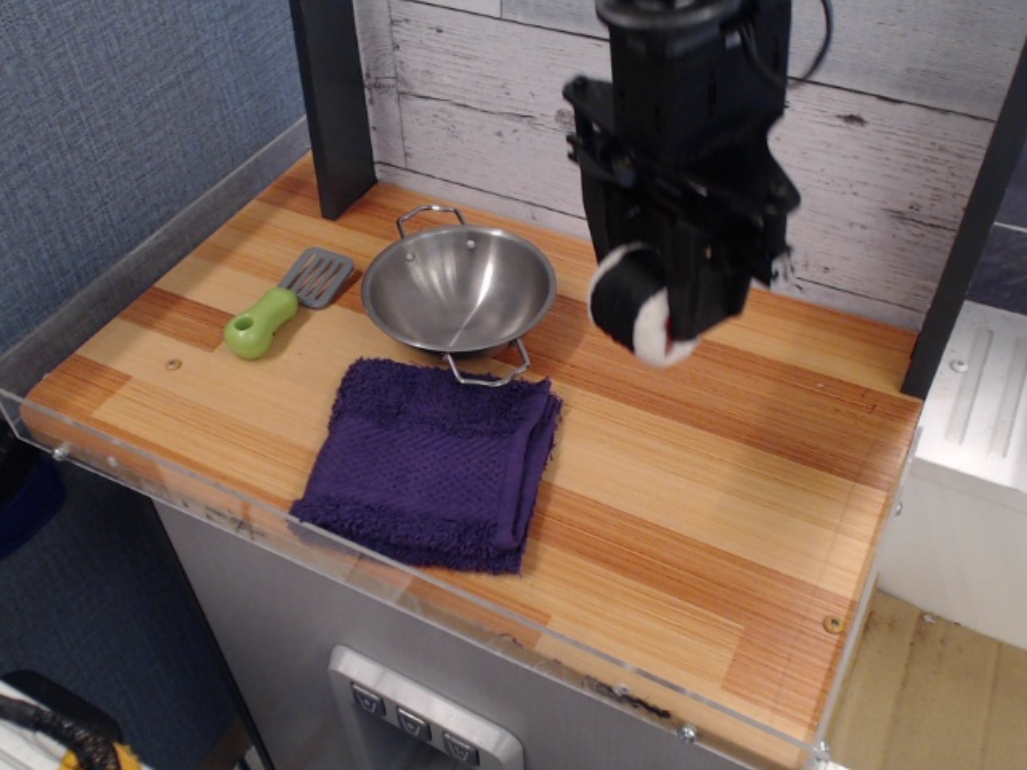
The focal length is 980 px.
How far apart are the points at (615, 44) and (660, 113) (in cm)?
2.4
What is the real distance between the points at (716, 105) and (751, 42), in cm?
1.9
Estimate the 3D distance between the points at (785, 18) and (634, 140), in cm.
5.4
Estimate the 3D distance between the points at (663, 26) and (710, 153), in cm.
4.6
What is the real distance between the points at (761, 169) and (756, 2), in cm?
4.5
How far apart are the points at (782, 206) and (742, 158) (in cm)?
2.7
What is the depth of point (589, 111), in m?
0.317
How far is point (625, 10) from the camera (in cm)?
26.2
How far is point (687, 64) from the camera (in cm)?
26.9
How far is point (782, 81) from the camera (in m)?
0.293
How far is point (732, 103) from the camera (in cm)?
28.7
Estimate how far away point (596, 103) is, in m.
0.319
